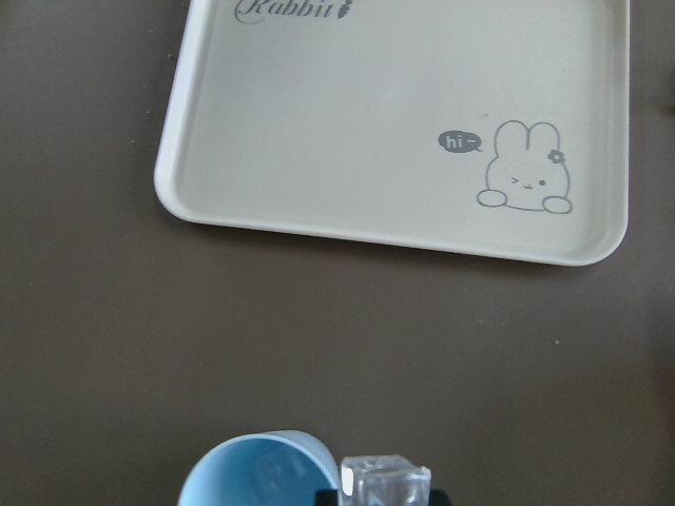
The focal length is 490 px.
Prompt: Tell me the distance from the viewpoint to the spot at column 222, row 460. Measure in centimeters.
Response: Looks like 24.6 cm.

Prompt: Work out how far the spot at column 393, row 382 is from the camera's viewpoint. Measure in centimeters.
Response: Approximately 30.3 cm.

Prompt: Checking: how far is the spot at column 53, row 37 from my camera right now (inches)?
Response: Looks like 14.9 in.

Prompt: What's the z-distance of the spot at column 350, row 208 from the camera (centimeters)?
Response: Around 32.8 cm.

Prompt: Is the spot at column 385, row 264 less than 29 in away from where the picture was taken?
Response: Yes.

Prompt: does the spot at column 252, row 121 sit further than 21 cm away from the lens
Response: Yes.

